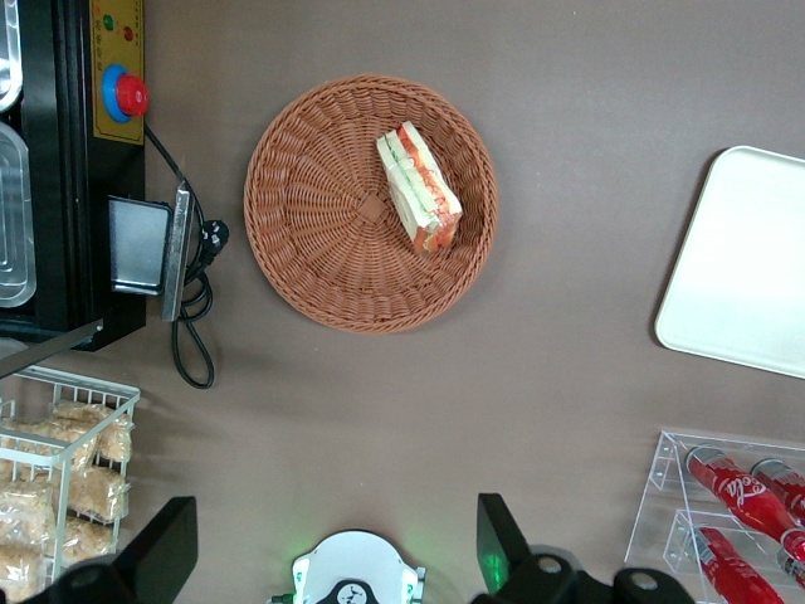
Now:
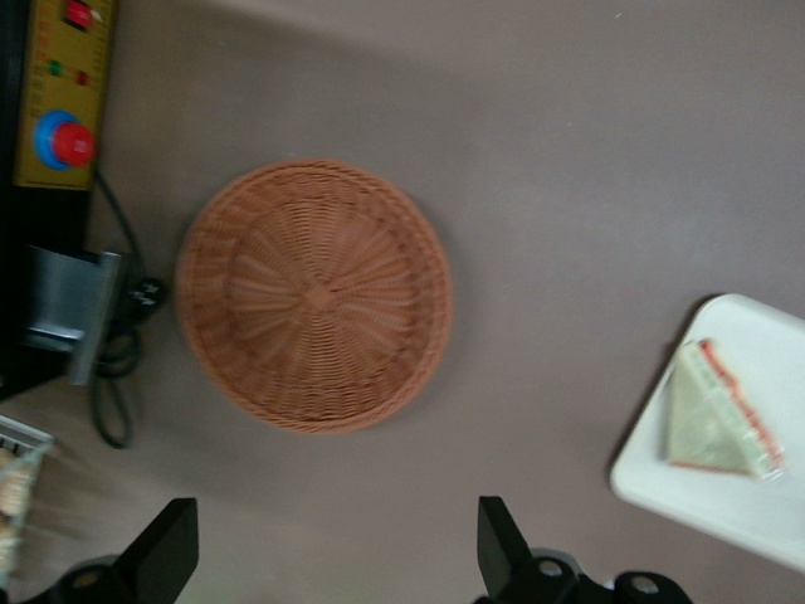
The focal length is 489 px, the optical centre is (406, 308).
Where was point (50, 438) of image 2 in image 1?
[137, 391]
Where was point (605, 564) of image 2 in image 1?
[659, 413]
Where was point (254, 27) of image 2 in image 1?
out of view
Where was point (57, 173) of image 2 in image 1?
[120, 125]
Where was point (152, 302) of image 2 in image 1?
[218, 241]
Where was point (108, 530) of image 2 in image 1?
[205, 468]
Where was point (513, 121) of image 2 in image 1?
[524, 18]
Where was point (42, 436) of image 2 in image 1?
[129, 390]
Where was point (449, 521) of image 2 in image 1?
[516, 400]
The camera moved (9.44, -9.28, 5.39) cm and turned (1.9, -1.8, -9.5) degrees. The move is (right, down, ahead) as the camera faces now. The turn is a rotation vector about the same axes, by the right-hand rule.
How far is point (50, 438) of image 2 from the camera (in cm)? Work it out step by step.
Same point in image 1: (137, 391)
Lens distortion: small
Corrected for the turn = (137, 391) rotated by (-1.9, 1.8, 9.5) degrees = (144, 362)
Shift in x = 144 - 50 = 94 px
Pixels from centre = 144 - 406 = -262 px
Depth = (focal length * move right - pixels from centre * move ahead) / shift = (489 * 9.44 - (-262) * 5.39) / 94 = (4616.16 - (-1412.18)) / 94 = 6028.34 / 94 = 64.1 cm
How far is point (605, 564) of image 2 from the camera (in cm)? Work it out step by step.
Same point in image 1: (659, 413)
Lens distortion: small
Corrected for the turn = (659, 413) rotated by (-1.9, 1.8, 9.5) degrees = (658, 475)
Shift in y = 475 - 564 = -89 px
Pixels from centre = 475 - 308 = 167 px
Depth = (focal length * move down - pixels from centre * move ahead) / shift = (489 * (-9.28) - 167 * 5.39) / (-89) = (-4537.92 - 900.13) / (-89) = -5438.05 / (-89) = 61.1 cm
